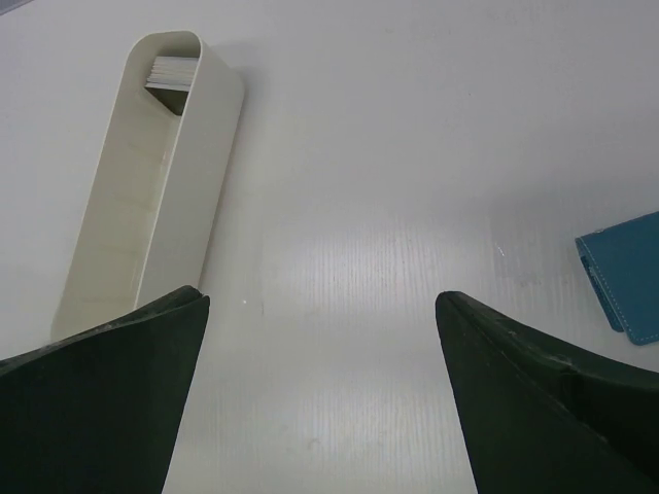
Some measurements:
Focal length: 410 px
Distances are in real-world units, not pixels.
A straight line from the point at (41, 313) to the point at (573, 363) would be 57.1 centimetres long.
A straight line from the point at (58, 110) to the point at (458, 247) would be 54.2 centimetres long.
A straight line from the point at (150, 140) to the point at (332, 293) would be 27.0 centimetres long.
